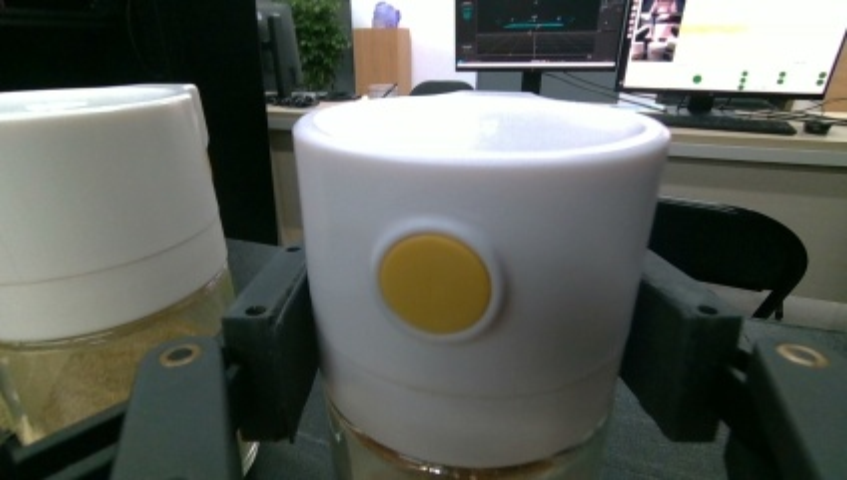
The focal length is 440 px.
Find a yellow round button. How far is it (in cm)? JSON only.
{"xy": [434, 273], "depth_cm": 5.7}
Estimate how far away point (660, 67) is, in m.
1.419
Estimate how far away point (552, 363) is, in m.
0.064
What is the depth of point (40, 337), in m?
0.093
